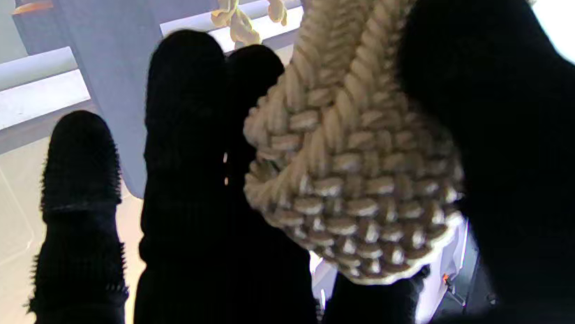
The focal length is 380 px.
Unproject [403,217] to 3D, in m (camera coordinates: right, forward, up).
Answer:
(0.025, 0.087, -0.012)

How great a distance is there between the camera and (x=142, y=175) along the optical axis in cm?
35.1

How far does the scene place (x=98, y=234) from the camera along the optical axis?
10.1 centimetres

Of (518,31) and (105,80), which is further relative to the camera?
(105,80)

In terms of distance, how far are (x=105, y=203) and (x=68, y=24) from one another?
0.830 ft

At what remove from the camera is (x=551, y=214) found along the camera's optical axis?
0.056m

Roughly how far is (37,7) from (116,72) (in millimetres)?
76

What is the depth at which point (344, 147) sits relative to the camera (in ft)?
0.269

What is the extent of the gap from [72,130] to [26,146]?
0.727ft

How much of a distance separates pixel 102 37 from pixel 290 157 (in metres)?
0.291

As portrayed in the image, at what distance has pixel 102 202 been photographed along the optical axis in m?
0.102

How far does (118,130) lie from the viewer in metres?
0.327

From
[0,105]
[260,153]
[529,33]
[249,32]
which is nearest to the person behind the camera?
[529,33]

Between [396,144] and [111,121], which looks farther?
[111,121]

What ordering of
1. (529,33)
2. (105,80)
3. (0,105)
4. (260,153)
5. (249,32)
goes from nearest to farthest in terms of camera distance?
(529,33), (260,153), (0,105), (105,80), (249,32)

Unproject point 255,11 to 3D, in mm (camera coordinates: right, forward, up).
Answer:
(-38, 439, 176)

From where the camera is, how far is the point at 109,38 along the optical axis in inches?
12.29

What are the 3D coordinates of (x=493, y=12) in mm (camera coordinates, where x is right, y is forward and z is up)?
(36, 70, 26)

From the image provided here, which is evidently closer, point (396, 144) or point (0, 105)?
point (396, 144)

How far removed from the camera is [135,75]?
0.334m

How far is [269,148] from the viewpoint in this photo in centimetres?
8.7

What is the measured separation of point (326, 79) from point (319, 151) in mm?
16

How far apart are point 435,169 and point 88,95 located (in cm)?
30.2
